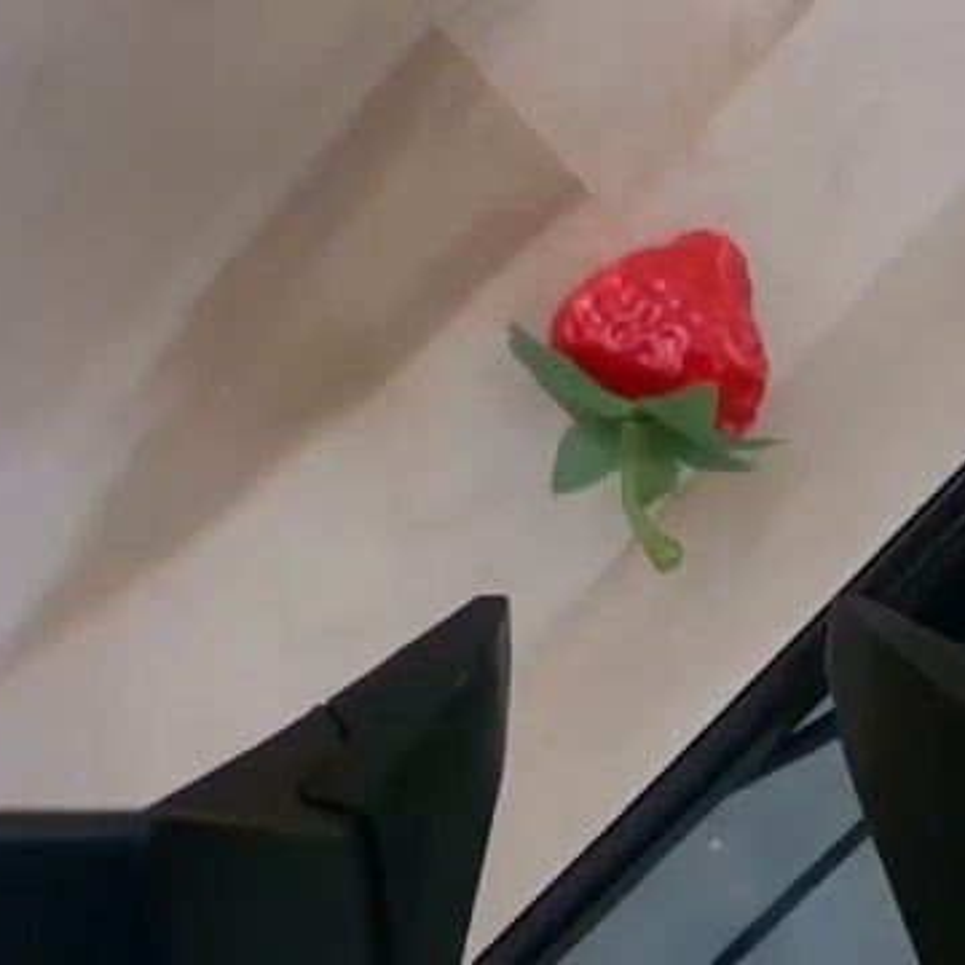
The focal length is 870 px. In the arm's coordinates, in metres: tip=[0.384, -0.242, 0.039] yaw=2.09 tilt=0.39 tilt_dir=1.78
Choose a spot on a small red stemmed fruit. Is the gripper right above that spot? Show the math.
Small red stemmed fruit: pixel (650, 365)
Going straight down, the gripper lands at: (563, 483)
Error right in the picture ≈ 0.006 m
Error up in the picture ≈ 0.027 m
Picture right, in the arm's axes = (cos(yaw), sin(yaw)) = (cos(2.09), sin(2.09)) = (-0.496, 0.868)
Picture up, in the arm's axes = (-sin(yaw), cos(yaw)) = (-0.868, -0.496)
Move = error right · picture right + error up · picture up = 0.006 · (-0.496, 0.868) + 0.027 · (-0.868, -0.496) = (-0.026, -0.008) m
Target = tip + move = (0.384, -0.242) + (-0.026, -0.008) = (0.358, -0.250) m
Length of the move = √((-0.026)² + (-0.008)²) = 0.027 m
Lined up (within 0.02 m)? 0.027 ≥ 0.02, so no
